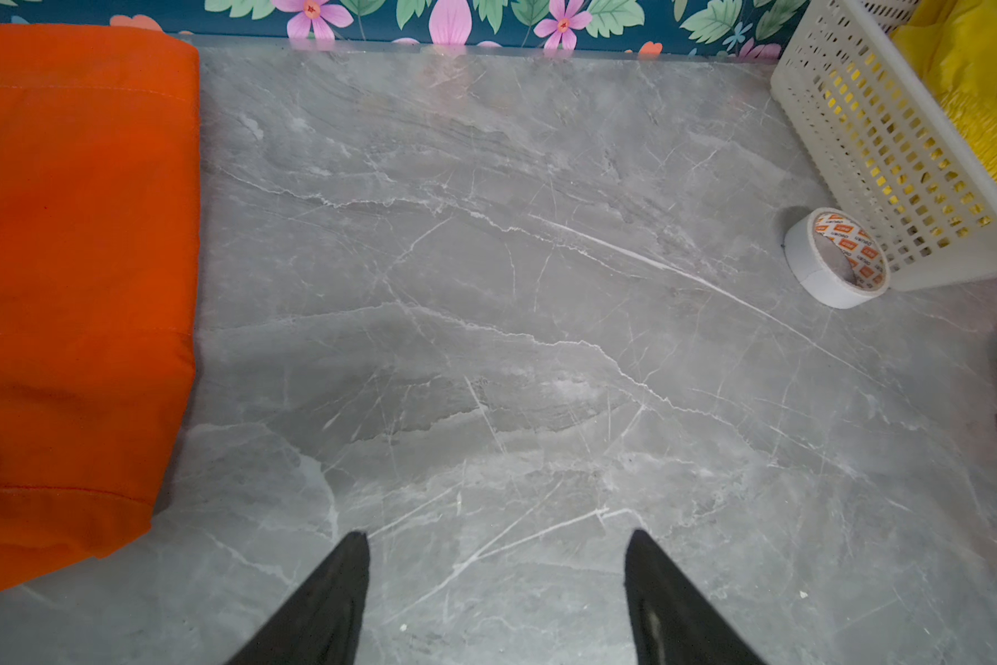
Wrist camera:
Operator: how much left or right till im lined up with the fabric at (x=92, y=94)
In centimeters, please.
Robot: 23.6 centimeters to the left
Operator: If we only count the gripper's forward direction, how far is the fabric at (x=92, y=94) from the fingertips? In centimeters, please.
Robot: 19.9 centimeters
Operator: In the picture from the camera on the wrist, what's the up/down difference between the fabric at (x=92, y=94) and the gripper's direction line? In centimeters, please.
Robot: 11.1 centimeters up
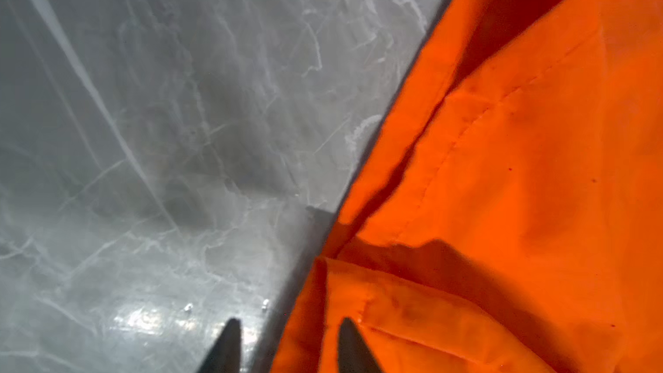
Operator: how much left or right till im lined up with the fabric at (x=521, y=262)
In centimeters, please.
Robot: 13.4 centimeters to the right
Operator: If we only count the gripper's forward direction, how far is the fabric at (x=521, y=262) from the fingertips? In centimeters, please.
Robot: 6.4 centimeters
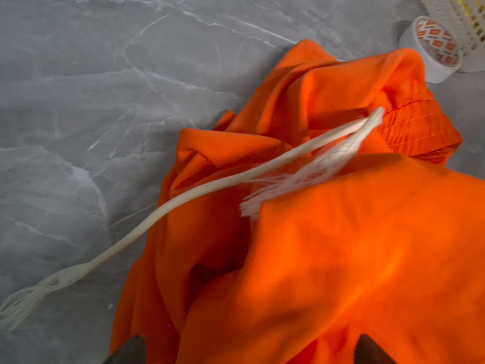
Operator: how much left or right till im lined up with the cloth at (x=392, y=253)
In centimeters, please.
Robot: 5.7 centimeters to the right
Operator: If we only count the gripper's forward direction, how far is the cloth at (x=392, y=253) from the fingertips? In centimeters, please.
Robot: 1.7 centimeters
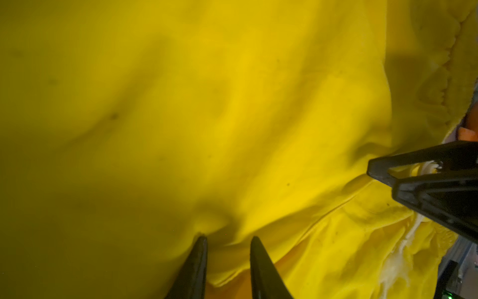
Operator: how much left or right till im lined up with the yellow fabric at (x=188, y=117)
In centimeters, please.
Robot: 2.0 centimeters to the left
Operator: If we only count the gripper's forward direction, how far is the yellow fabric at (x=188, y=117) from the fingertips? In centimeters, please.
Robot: 2.1 centimeters
